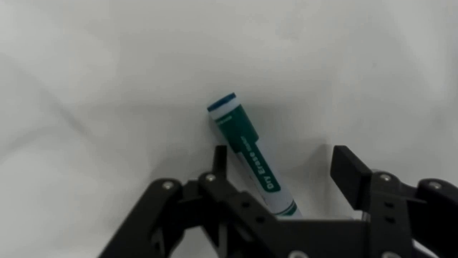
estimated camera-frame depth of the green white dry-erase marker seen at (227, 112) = 15.1 centimetres
